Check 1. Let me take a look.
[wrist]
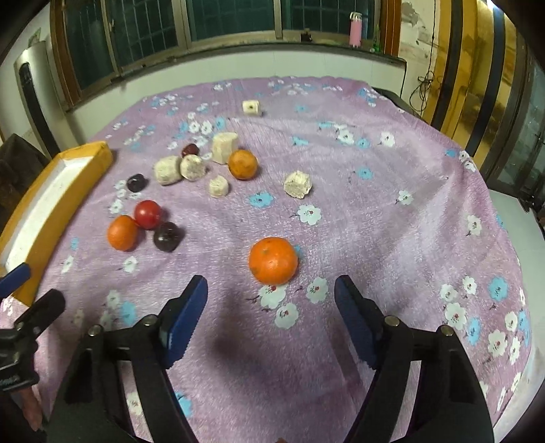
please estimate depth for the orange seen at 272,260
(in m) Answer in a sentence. The distance from the camera to the orange seen at 272,260 is 0.133 m.
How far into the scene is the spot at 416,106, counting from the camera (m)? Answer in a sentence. The picture puts the spot at 416,106 at a depth of 0.944 m.
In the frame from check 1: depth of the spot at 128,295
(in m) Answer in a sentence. The picture puts the spot at 128,295 at a depth of 0.142 m.
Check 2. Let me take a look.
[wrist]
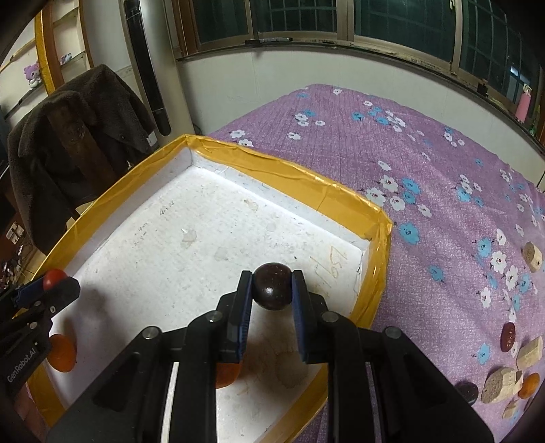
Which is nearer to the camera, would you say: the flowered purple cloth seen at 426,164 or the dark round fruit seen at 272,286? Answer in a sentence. Of the flowered purple cloth seen at 426,164 and the dark round fruit seen at 272,286, the shallower in depth is the dark round fruit.
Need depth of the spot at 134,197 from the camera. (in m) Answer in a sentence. The spot at 134,197 sits 0.179 m from the camera.
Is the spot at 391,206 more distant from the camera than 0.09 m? yes
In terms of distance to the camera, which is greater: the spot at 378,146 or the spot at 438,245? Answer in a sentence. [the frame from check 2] Of the pair the spot at 378,146 and the spot at 438,245, the one farther out is the spot at 378,146.
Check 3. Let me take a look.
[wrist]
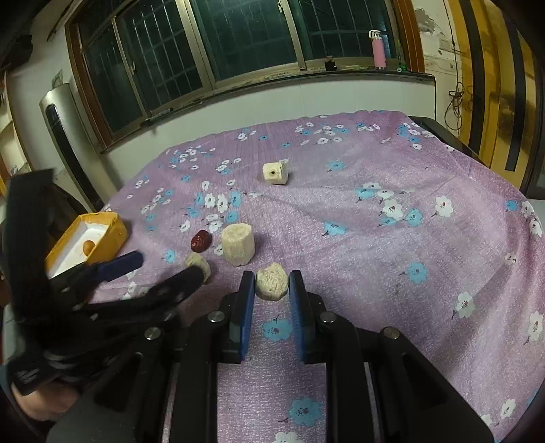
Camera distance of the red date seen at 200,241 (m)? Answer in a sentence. The range from the camera to the red date seen at 200,241 is 0.225 m.
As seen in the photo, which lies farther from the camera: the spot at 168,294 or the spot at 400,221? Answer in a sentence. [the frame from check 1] Measured from the camera, the farther of the spot at 168,294 and the spot at 400,221 is the spot at 400,221.
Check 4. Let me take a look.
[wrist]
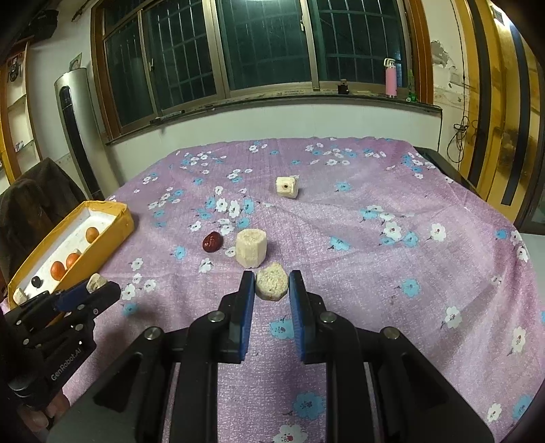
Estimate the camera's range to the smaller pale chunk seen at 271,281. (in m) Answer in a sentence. The camera is separated from the smaller pale chunk seen at 271,281 by 0.112 m.
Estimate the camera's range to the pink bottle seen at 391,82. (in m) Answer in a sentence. The pink bottle seen at 391,82 lies at roughly 0.780 m from the camera.
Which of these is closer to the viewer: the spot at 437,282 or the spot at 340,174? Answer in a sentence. In this photo, of the spot at 437,282 and the spot at 340,174, the one closer to the camera is the spot at 437,282.
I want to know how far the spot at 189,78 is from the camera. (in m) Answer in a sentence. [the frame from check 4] Judging by eye, the spot at 189,78 is 1.236 m from the camera.
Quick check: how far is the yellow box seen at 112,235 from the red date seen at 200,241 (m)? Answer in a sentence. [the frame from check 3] The straight-line distance between the yellow box seen at 112,235 and the red date seen at 200,241 is 0.179 m.
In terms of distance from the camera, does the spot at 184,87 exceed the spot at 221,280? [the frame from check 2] yes
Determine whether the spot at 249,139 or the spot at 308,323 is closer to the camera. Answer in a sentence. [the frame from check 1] Of the spot at 249,139 and the spot at 308,323, the shallower in depth is the spot at 308,323.
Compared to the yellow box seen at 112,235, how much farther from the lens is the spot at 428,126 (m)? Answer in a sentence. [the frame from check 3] Relative to the camera, the spot at 428,126 is deeper than the yellow box seen at 112,235 by 0.081 m.
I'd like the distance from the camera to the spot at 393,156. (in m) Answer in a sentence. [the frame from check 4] In camera coordinates, the spot at 393,156 has a depth of 0.373 m.
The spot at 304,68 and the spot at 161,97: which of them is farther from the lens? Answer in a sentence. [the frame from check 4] Of the pair the spot at 304,68 and the spot at 161,97, the one farther out is the spot at 161,97.
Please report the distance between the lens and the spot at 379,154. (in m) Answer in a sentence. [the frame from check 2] The picture puts the spot at 379,154 at a depth of 0.236 m.
